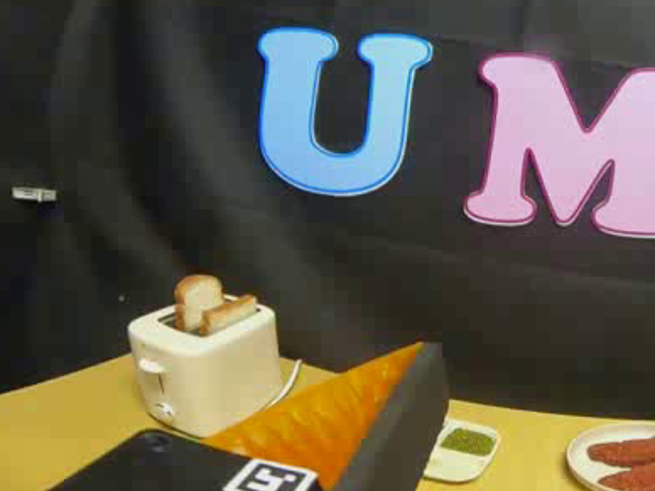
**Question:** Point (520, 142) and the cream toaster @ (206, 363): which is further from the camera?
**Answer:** point (520, 142)

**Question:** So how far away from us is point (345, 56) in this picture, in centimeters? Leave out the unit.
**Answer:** 87.7

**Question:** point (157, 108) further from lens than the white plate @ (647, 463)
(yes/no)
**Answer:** yes

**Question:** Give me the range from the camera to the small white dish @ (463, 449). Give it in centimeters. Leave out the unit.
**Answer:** 65.6

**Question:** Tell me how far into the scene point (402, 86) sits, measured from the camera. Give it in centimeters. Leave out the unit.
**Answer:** 84.3

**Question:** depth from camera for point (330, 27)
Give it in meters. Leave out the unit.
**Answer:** 0.883

